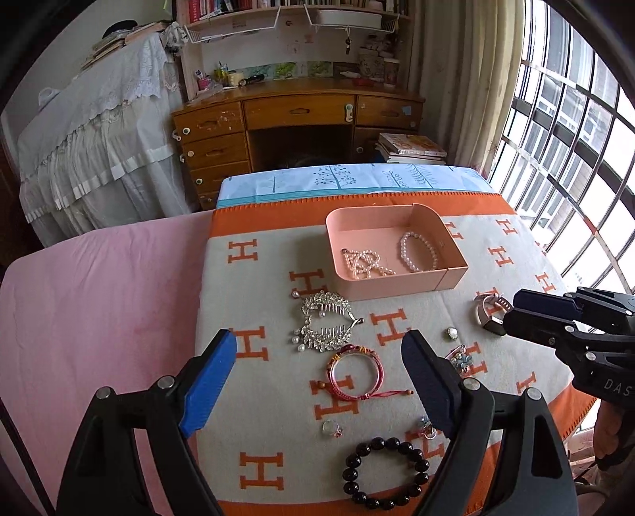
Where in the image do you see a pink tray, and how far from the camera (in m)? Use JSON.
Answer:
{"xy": [451, 278], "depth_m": 0.291}

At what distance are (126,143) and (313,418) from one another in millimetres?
1282

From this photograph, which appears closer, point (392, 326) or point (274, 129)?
point (392, 326)

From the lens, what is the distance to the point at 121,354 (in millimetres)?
369

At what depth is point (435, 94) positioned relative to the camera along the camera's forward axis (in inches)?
32.48

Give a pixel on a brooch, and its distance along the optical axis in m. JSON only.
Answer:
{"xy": [459, 359], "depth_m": 0.244}

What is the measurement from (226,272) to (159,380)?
27.9 centimetres

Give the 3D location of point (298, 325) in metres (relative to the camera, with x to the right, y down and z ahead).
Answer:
(-0.021, 0.067, 0.287)

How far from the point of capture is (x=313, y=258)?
349mm

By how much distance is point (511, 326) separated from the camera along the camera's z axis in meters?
0.118

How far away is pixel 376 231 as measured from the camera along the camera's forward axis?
380 mm

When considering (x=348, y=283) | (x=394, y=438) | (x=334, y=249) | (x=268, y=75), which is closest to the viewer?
(x=394, y=438)

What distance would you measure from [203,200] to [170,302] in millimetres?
953

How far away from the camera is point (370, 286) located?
0.283 m

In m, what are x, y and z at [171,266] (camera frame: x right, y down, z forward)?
(-0.339, -0.006, 0.503)

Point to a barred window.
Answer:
(576, 138)

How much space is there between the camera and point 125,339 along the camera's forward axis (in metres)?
0.390

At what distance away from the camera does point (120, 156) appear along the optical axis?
2.639ft

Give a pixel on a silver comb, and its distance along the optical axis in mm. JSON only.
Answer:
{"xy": [323, 320], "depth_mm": 291}

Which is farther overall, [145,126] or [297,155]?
[297,155]

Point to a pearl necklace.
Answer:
[365, 264]

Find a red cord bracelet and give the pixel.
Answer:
(355, 370)

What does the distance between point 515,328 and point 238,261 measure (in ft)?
1.119
